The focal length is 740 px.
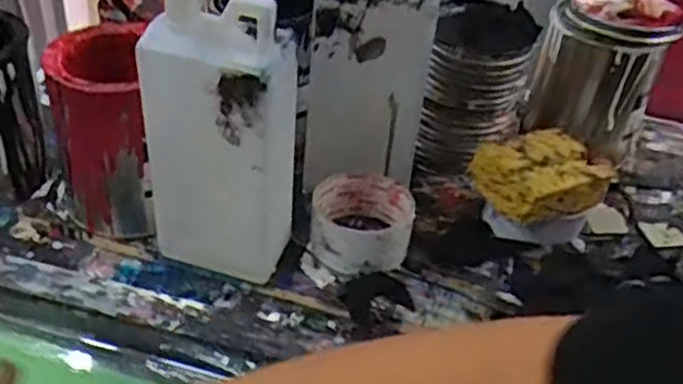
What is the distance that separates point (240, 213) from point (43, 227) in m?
0.197

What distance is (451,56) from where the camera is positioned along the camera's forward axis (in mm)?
639

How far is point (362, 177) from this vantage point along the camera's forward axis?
63.0 centimetres

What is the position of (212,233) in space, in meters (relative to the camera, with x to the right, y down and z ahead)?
(-0.097, 0.031, 0.559)

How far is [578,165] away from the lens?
1.991ft

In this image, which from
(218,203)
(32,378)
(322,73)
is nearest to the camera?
(32,378)

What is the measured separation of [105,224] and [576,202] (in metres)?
0.376

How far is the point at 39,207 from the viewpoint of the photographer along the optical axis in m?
0.629

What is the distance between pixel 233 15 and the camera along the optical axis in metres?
0.473

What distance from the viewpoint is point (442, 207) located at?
0.677m

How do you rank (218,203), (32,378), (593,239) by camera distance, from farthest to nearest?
(593,239) → (218,203) → (32,378)

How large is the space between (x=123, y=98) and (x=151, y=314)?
0.499ft

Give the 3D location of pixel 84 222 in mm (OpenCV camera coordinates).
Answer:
(-213, 25, 604)

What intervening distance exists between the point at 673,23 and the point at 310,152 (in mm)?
347

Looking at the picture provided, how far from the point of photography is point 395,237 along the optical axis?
0.564 meters

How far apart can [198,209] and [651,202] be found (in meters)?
0.445

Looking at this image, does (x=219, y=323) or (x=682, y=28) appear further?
(x=682, y=28)

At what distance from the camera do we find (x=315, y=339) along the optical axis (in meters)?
0.482

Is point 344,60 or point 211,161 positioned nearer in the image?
point 211,161

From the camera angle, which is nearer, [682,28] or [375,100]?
[375,100]

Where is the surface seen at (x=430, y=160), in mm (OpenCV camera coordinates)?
(83, -30, 701)

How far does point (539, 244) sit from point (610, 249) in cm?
8.6

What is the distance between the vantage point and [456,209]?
0.670 m
